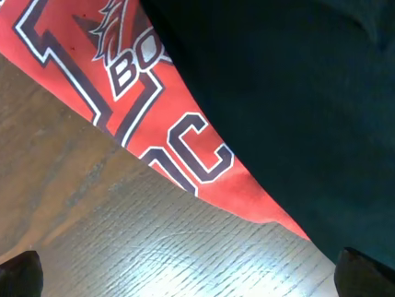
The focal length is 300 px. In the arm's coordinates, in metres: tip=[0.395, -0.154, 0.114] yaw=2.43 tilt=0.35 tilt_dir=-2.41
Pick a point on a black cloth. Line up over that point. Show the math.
Black cloth: pixel (336, 101)
Where the gripper would land: (179, 199)
Gap right in the picture ≈ 0.106 m
Gap up in the picture ≈ 0.069 m
Picture right, in the arm's axes = (cos(yaw), sin(yaw)) = (cos(2.43), sin(2.43)) = (-0.757, 0.653)
Picture up, in the arm's axes = (-sin(yaw), cos(yaw)) = (-0.653, -0.757)
Move = gap right × picture right + gap up × picture up = 0.106 × (-0.757, 0.653) + 0.069 × (-0.653, -0.757) = (-0.125, 0.017) m
Goal = tip + move = (0.395, -0.154) + (-0.125, 0.017) = (0.270, -0.137) m
Length of the move = √((-0.125)² + 0.017²) = 0.126 m
Lined up to begin with (within 0.02 m)? 0.126 ≥ 0.02, so no
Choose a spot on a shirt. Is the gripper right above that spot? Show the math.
Shirt: pixel (142, 101)
Where the gripper would land: (179, 199)
Gap right in the picture ≈ -0.025 m
Gap up in the picture ≈ 0.068 m
Picture right, in the arm's axes = (cos(yaw), sin(yaw)) = (cos(2.43), sin(2.43)) = (-0.757, 0.653)
Picture up, in the arm's axes = (-sin(yaw), cos(yaw)) = (-0.653, -0.757)
Move = gap right × picture right + gap up × picture up = -0.025 × (-0.757, 0.653) + 0.068 × (-0.653, -0.757) = (-0.025, -0.068) m
Goal = tip + move = (0.395, -0.154) + (-0.025, -0.068) = (0.370, -0.222) m
Length of the move = √((-0.025)² + (-0.068)²) = 0.072 m
Lined up (within 0.02 m)? 0.072 ≥ 0.02, so no
